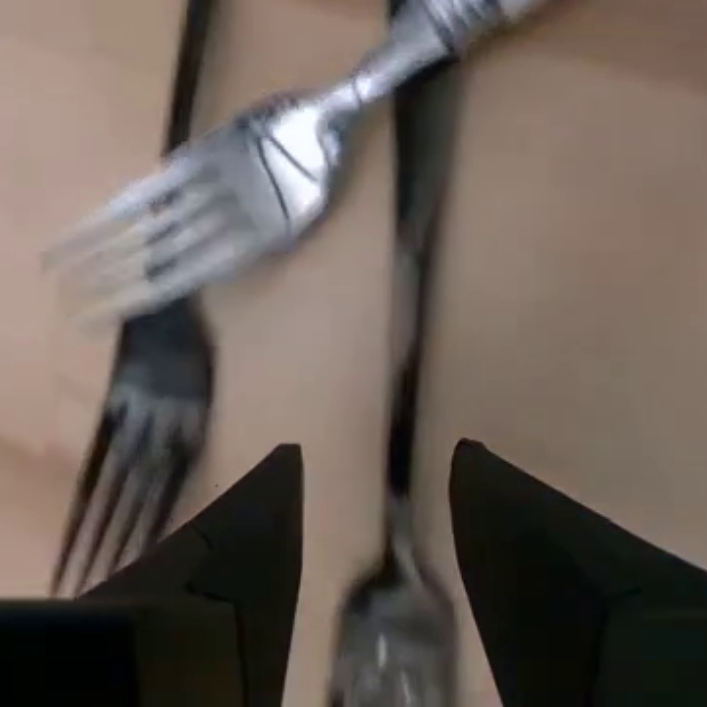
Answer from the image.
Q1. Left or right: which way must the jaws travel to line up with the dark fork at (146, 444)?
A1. left

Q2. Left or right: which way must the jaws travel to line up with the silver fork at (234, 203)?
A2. left

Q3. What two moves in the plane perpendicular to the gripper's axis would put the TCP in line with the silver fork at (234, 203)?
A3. left 28 mm / up 40 mm

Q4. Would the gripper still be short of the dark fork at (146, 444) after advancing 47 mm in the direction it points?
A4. no

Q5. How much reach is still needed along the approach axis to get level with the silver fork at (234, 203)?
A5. 33 mm

